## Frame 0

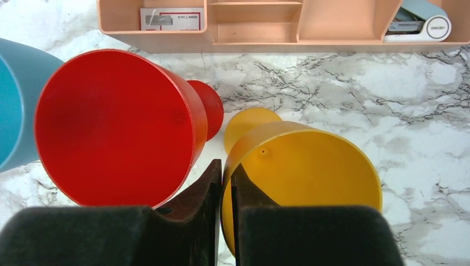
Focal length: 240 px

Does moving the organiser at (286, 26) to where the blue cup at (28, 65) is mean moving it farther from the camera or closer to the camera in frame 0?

closer

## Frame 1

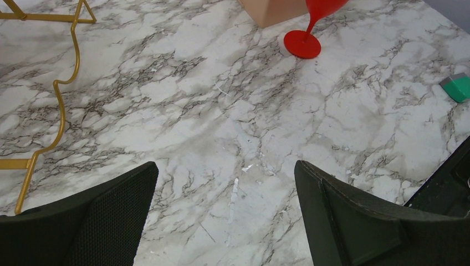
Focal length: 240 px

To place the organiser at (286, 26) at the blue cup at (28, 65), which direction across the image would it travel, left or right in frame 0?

left

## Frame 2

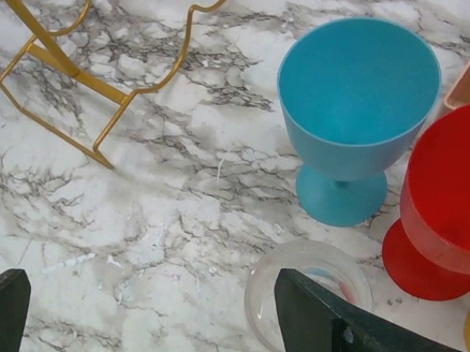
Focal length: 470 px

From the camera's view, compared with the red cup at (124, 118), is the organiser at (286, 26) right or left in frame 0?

right

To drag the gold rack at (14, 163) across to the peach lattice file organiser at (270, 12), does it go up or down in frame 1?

up

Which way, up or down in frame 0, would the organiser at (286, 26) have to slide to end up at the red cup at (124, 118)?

down

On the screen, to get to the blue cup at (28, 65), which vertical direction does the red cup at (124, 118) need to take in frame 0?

up

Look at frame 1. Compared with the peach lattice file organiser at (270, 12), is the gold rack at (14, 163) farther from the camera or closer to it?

closer

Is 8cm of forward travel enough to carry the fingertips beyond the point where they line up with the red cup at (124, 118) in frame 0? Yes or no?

yes

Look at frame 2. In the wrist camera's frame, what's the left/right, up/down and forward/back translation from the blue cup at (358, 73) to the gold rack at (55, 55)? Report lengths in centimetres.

22.8 left, 6.2 up and 14.5 forward

